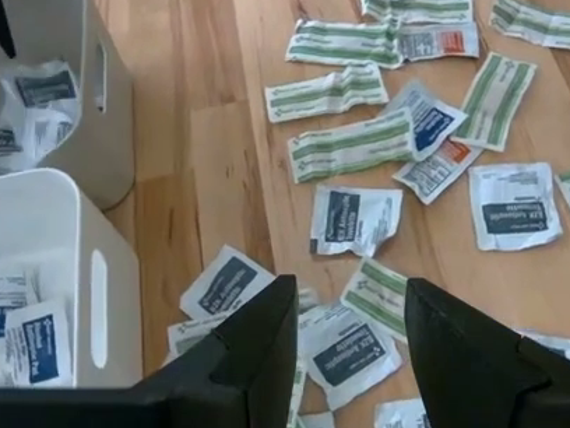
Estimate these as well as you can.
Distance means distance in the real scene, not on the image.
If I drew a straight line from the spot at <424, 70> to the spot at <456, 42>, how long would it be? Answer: 3.4cm
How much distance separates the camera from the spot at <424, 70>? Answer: 32.1cm
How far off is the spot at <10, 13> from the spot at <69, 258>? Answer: 16.6cm
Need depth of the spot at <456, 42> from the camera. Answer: 32.5cm
